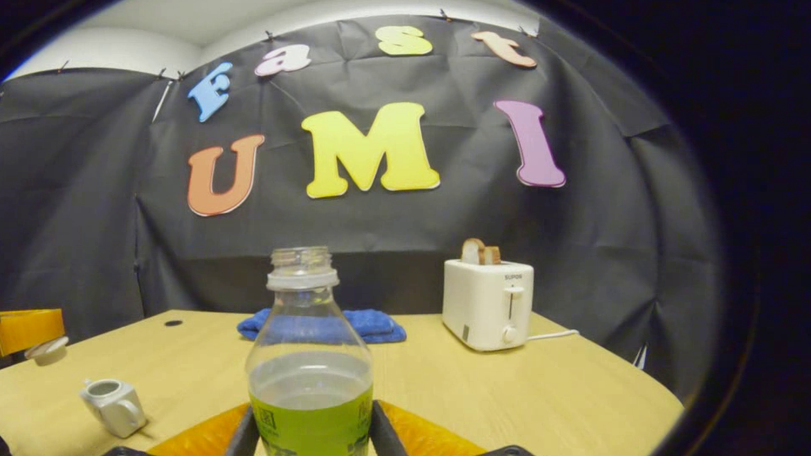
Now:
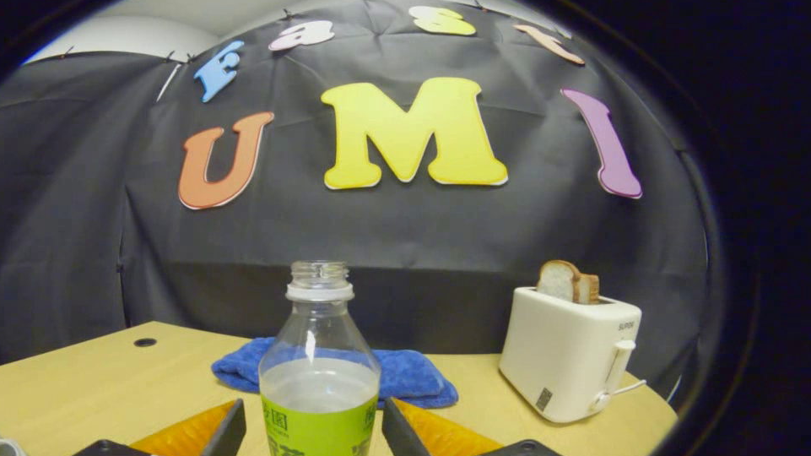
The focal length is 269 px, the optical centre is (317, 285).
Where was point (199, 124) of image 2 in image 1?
[200, 143]
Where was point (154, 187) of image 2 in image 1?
[164, 198]
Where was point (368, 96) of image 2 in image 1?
[337, 123]
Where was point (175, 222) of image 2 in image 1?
[187, 227]
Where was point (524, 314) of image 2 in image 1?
[451, 278]
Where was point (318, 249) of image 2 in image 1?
[305, 242]
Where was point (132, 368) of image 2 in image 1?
[170, 338]
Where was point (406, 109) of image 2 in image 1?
[365, 133]
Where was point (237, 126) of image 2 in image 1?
[234, 146]
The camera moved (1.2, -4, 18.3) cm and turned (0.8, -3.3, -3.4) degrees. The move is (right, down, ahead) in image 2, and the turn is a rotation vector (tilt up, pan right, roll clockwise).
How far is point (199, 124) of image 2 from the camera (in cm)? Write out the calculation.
Same point in image 1: (200, 143)
Lens distortion: too large to triangulate
Depth ≈ 59.8 cm
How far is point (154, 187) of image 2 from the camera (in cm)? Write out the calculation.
Same point in image 1: (164, 198)
Lens distortion: too large to triangulate
Depth ≈ 66.7 cm
